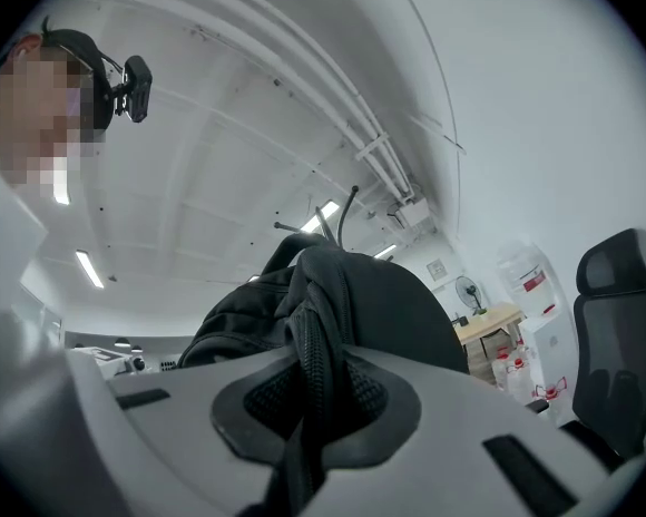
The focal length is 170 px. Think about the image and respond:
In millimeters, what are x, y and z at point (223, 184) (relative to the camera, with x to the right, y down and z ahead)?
(-1442, -1084, 2142)

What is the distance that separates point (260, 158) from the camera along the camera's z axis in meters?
2.007

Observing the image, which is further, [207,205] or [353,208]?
[353,208]

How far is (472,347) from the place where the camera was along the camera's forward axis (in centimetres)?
222.8

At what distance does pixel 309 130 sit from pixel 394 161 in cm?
112.0

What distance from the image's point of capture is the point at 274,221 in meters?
3.038

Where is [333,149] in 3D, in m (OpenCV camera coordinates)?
(0.145, -1.524, 2.139)

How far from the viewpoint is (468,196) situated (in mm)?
1257

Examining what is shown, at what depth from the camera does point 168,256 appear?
2.836 m

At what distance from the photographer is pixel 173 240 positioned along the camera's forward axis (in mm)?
2593

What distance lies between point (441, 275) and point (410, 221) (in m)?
1.937

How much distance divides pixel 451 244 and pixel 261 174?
13.631 feet

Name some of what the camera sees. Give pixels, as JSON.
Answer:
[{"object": "backpack", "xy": [341, 300]}]

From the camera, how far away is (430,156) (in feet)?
5.013

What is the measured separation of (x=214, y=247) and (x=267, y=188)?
1792 mm

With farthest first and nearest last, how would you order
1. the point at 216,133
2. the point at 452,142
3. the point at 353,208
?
the point at 353,208
the point at 216,133
the point at 452,142

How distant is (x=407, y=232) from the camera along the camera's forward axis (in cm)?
372.6

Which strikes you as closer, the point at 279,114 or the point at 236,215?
the point at 279,114
